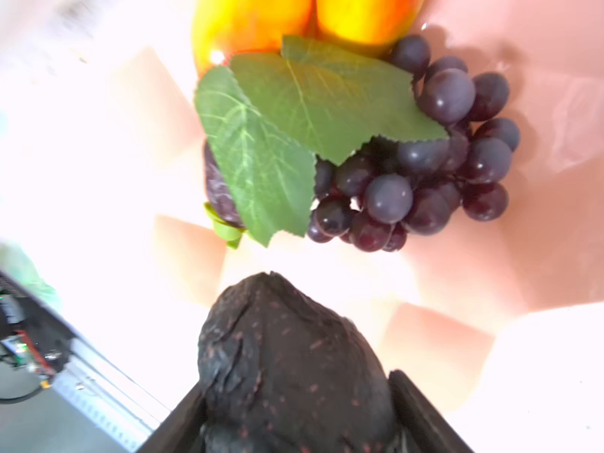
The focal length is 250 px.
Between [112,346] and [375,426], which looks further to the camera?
[112,346]

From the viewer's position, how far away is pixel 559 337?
160 millimetres

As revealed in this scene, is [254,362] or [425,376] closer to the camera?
[254,362]

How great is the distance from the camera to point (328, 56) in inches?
4.07

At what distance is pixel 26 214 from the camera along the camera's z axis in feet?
0.934

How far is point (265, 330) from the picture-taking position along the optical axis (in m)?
0.067

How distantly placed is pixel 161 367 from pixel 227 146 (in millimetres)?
272

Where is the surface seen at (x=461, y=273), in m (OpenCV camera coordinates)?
(0.088, 0.025, 0.138)

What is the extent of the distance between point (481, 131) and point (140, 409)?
42.0 centimetres

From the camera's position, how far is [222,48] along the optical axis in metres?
0.114

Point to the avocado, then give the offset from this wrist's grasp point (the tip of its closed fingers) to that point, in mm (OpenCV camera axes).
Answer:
(293,353), offset (-2, -25, -28)

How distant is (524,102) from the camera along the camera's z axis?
0.121 meters

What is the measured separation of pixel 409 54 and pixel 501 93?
40 millimetres

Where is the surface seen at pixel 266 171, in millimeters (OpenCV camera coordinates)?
(-14, -20, 104)

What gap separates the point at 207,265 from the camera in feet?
0.558

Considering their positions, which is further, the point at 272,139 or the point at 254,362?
the point at 272,139

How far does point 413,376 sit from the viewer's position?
13.6 cm

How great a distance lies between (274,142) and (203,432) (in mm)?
91
